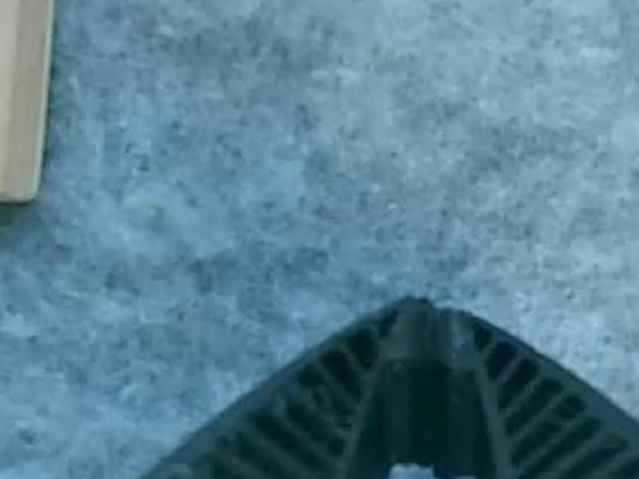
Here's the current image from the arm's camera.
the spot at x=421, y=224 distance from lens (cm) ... 14
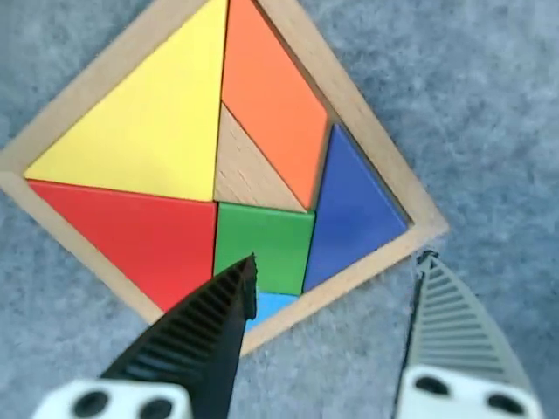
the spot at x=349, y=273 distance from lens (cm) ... 15
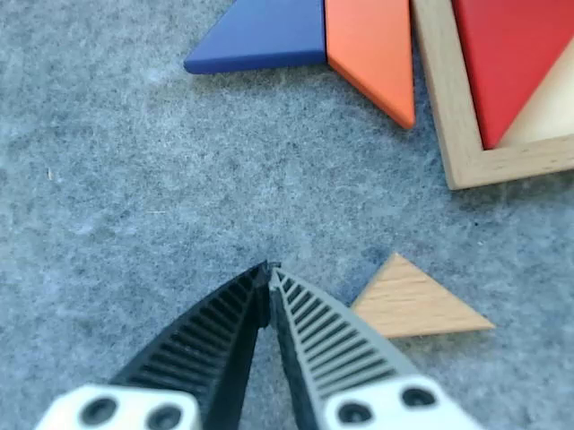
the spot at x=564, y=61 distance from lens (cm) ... 12
